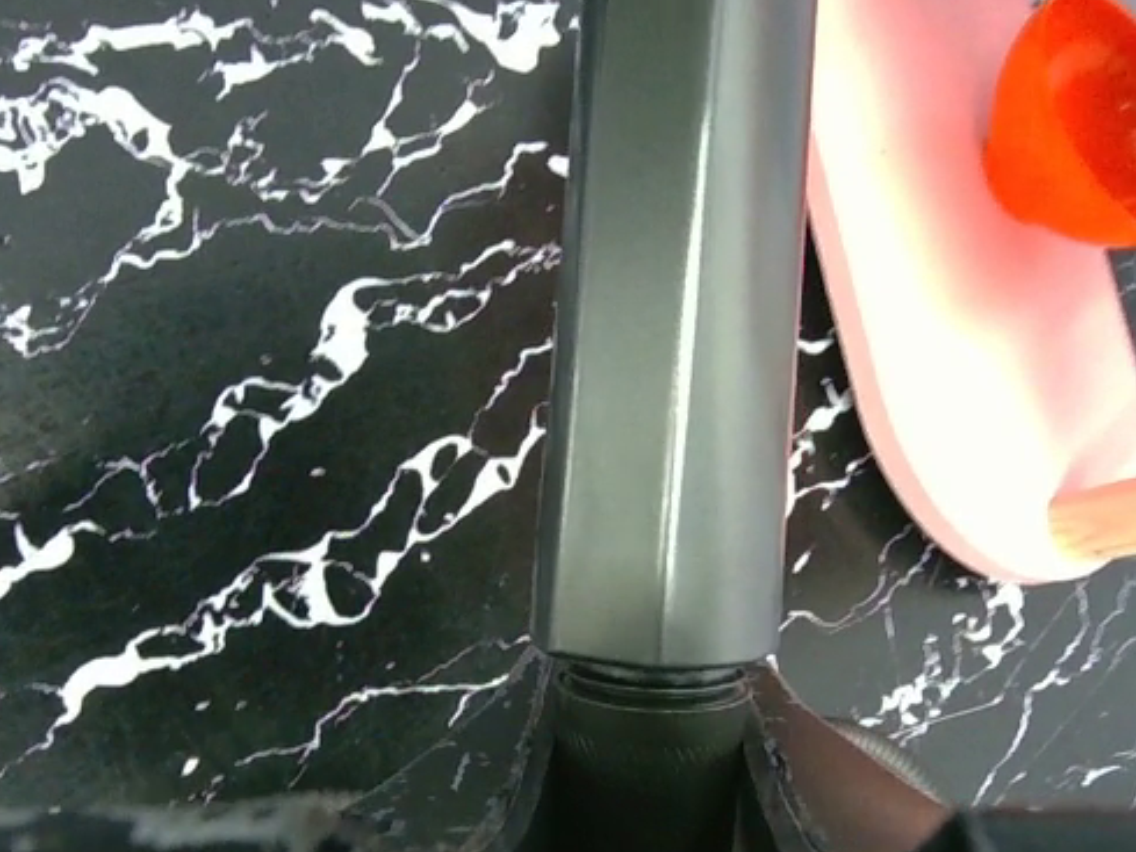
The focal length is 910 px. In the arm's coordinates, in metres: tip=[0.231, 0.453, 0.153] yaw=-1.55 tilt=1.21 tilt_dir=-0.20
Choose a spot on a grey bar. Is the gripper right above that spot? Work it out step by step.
Grey bar: pixel (670, 409)
Spot straight below the gripper: (425, 710)
Error right in the image ~ -0.028 m (measured parallel to the ground, though from here the point appears right of the landing spot)
Error up in the image ~ 0.015 m
Image right, in the arm's axes = (cos(yaw), sin(yaw)) = (cos(-1.55), sin(-1.55)) = (0.021, -1.000)
Image up, in the arm's axes = (-sin(yaw), cos(yaw)) = (1.000, 0.021)
Move = error right * image right + error up * image up = -0.028 * (0.021, -1.000) + 0.015 * (1.000, 0.021) = (0.014, 0.028) m
Target = tip + move = (0.231, 0.453) + (0.014, 0.028) = (0.245, 0.481) m
Length of the move = sqrt(0.014**2 + 0.028**2) = 0.031 m
Lined up (within 0.02 m)? 0.031 >= 0.02, so no
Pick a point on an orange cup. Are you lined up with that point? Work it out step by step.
Orange cup: pixel (1109, 107)
Spot straight below the gripper: (425, 710)
Error right in the image ~ 0.261 m
Error up in the image ~ 0.262 m
Image right, in the arm's axes = (cos(yaw), sin(yaw)) = (cos(-1.55), sin(-1.55)) = (0.021, -1.000)
Image up, in the arm's axes = (-sin(yaw), cos(yaw)) = (1.000, 0.021)
Move = error right * image right + error up * image up = 0.261 * (0.021, -1.000) + 0.262 * (1.000, 0.021) = (0.267, -0.255) m
Target = tip + move = (0.231, 0.453) + (0.267, -0.255) = (0.498, 0.198) m
Length of the move = sqrt(0.267**2 + (-0.255)**2) = 0.369 m
Lined up (within 0.02 m)? 0.369 >= 0.02, so no
